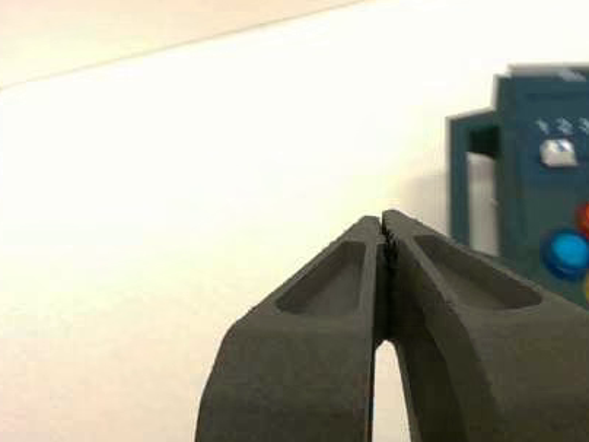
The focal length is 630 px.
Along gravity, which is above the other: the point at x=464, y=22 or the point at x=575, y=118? The point at x=575, y=118.
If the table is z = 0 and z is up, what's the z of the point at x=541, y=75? About 84 millimetres.
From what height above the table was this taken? About 457 millimetres.
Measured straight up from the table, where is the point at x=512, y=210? About 85 millimetres.
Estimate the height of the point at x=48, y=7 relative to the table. About 76 millimetres.
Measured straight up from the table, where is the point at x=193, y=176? About 0 millimetres.
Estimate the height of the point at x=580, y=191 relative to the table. About 85 millimetres.
